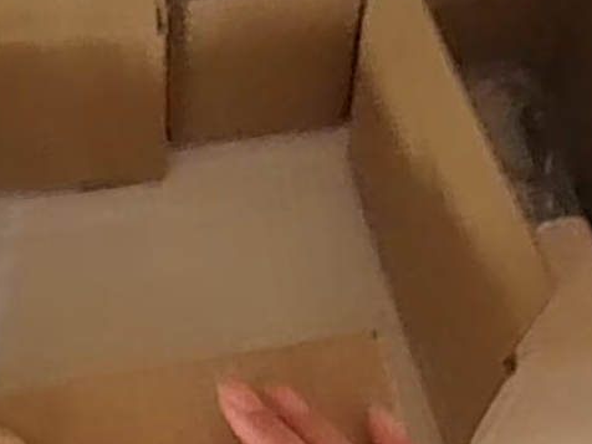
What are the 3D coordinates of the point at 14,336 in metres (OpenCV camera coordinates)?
(-0.142, 0.059, 0.478)

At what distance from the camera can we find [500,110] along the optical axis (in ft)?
1.572

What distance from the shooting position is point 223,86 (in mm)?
504

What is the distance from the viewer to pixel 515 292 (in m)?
0.342

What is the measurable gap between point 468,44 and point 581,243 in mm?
144

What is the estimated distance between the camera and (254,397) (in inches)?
12.55

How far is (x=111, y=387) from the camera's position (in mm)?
335

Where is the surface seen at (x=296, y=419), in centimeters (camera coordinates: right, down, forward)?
(-0.1, 6.3, 32.0)

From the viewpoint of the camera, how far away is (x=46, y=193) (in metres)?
0.509

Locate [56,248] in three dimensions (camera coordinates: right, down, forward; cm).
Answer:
(-12.6, 1.4, 50.2)

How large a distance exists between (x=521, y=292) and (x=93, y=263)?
245 mm

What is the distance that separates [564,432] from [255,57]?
0.713 feet

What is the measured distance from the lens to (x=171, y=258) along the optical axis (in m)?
0.523

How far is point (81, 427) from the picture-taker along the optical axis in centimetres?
32.6

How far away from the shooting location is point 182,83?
498 millimetres

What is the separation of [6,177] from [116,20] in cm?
11.8
